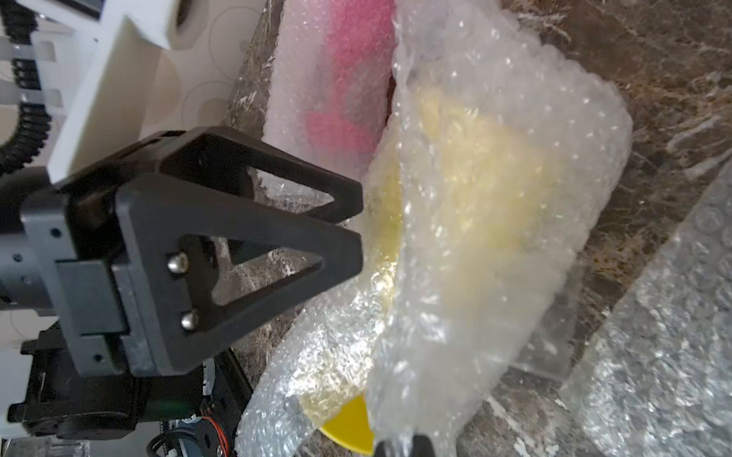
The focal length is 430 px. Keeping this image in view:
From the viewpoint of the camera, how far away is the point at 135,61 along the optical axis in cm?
16.3

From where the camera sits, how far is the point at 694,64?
191 millimetres

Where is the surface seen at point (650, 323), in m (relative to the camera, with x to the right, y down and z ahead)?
(0.127, 0.039, 0.180)

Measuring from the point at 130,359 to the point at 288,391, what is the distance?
7.0cm

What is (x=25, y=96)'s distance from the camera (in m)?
0.165

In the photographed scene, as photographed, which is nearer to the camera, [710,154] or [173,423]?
[710,154]

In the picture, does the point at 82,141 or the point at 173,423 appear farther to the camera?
the point at 173,423

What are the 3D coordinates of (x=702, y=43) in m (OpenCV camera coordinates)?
(0.163, -0.084, 0.191)

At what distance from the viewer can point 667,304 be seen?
0.175 meters

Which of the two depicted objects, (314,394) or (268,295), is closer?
(268,295)

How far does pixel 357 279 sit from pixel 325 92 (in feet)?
0.512

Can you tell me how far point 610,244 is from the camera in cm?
20.5

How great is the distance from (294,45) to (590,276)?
0.813ft

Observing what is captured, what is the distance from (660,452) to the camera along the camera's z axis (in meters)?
0.171

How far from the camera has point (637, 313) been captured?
18.5cm

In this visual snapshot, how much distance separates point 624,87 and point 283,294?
199mm

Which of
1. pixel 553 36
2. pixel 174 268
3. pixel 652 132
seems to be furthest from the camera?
pixel 553 36

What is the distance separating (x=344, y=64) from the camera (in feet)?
1.007

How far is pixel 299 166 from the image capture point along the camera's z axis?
21.6 cm

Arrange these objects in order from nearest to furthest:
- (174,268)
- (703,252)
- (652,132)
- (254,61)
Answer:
(174,268) → (703,252) → (652,132) → (254,61)

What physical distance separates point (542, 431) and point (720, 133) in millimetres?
157

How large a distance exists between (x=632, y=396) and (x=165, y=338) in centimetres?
19.2

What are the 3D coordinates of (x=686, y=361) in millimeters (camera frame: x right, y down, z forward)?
(133, 51, 167)
